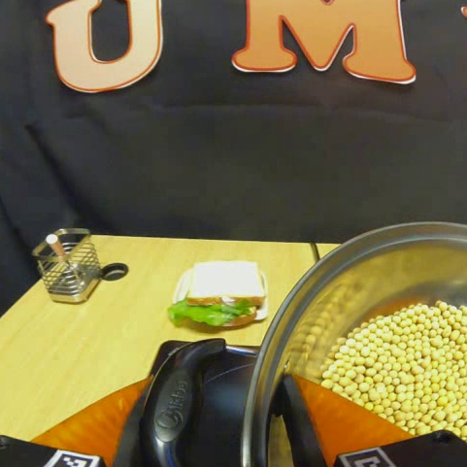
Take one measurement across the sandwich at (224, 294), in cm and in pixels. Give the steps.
Physical span ≈ 11.0 cm
Edges: (185, 294), (265, 294)
Span in pixels = 265 - 185 = 80 px
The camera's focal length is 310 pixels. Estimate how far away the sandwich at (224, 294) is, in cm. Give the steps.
Depth = focal length · physical span / span in pixels = 310 · 11.0 / 80 = 42.6 cm
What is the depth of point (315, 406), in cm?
10.2
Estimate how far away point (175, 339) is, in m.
0.392
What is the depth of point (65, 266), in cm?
45.2
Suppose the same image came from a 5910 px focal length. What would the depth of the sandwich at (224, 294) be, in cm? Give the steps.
Depth = focal length · physical span / span in pixels = 5910 · 11.0 / 80 = 812.6 cm
